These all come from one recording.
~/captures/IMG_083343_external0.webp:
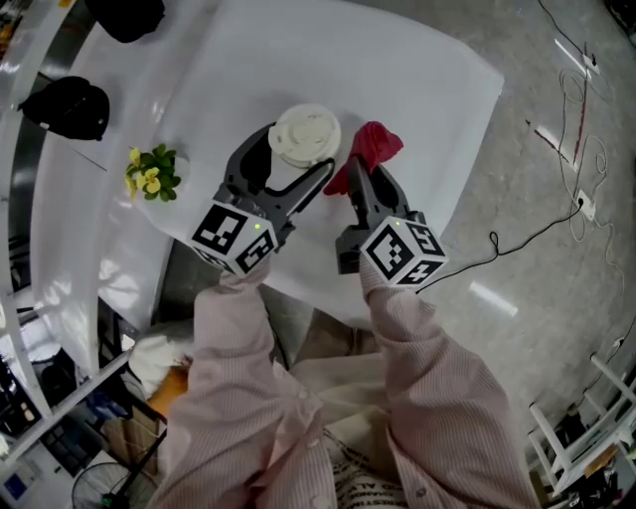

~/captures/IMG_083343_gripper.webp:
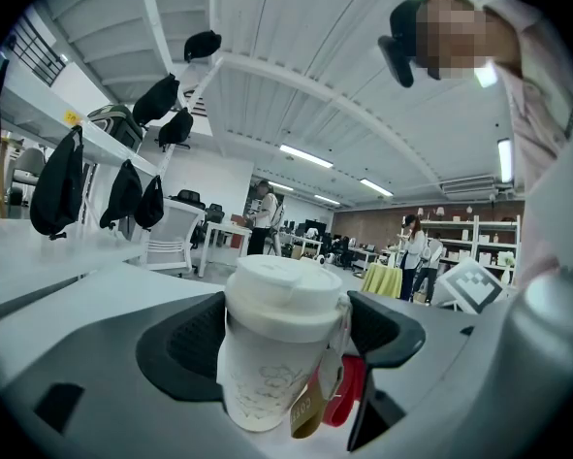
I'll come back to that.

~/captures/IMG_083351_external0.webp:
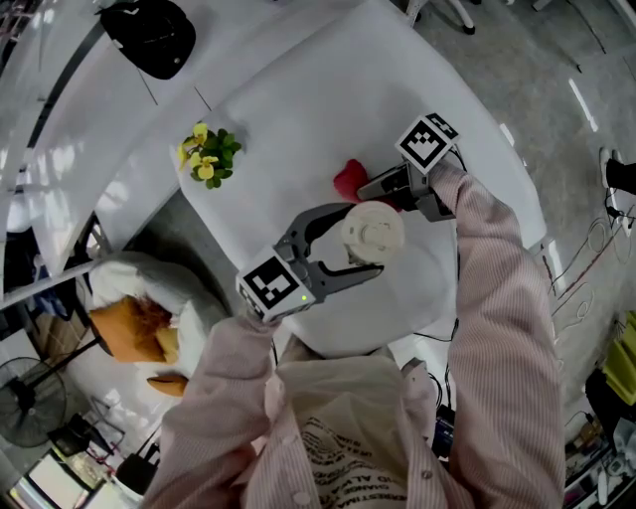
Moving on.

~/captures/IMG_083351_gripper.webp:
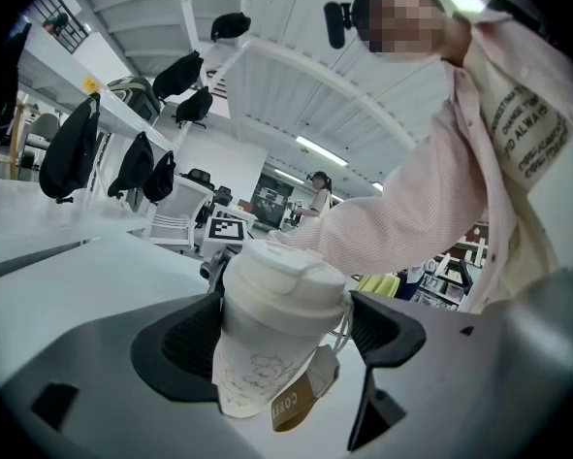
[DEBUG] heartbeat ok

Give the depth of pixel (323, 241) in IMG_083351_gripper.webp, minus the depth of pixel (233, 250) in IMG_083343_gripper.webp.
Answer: -3.55 m.
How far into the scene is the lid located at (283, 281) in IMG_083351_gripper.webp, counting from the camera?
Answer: 0.08 m.
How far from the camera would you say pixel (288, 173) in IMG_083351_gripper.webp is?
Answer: 4.71 m.
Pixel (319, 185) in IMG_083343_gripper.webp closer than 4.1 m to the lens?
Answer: No.
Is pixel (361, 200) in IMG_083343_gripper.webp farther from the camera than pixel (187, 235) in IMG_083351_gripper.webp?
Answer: Yes.
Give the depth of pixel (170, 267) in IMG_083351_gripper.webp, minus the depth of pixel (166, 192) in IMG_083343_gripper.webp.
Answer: -3.23 m.
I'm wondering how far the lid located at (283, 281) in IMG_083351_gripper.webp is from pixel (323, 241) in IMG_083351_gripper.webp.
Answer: 0.18 m.
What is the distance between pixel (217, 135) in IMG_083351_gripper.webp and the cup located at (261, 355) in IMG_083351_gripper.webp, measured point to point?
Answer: 5.15 m.
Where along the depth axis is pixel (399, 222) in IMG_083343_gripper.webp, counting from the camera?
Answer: 4.18 m.
